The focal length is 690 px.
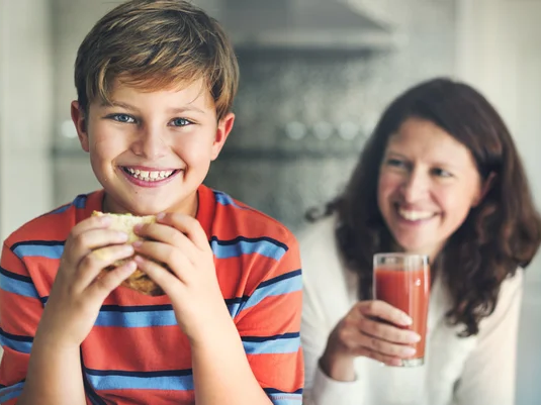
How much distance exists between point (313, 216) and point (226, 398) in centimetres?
71

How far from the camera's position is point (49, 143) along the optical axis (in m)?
2.23

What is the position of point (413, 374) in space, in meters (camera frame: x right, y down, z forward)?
(0.24, 0.29, 1.15)

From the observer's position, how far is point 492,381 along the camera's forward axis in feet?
3.71

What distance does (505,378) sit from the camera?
115 cm

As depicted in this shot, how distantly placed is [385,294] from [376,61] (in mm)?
1452

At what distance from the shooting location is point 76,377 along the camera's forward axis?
69cm

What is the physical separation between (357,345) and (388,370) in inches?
7.3

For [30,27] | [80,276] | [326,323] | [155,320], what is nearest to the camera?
[80,276]

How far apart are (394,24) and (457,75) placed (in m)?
0.27

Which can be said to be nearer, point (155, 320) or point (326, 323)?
point (155, 320)

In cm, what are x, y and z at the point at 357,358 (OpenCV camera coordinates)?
(14, 24, 108)

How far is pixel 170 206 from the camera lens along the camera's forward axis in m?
0.75

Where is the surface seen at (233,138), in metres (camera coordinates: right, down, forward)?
(-0.13, -0.21, 2.31)

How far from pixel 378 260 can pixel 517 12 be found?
1.56 meters

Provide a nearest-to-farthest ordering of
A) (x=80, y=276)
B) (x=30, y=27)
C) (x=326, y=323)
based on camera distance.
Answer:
(x=80, y=276) → (x=326, y=323) → (x=30, y=27)

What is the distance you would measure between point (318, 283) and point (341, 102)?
1274 millimetres

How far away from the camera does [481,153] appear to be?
1144 millimetres

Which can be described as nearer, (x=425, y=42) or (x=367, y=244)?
(x=367, y=244)

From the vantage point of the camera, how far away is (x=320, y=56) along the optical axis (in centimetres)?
230

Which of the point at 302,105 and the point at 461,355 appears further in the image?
the point at 302,105

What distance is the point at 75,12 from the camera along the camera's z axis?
2.07m

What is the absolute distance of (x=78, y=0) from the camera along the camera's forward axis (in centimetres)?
207
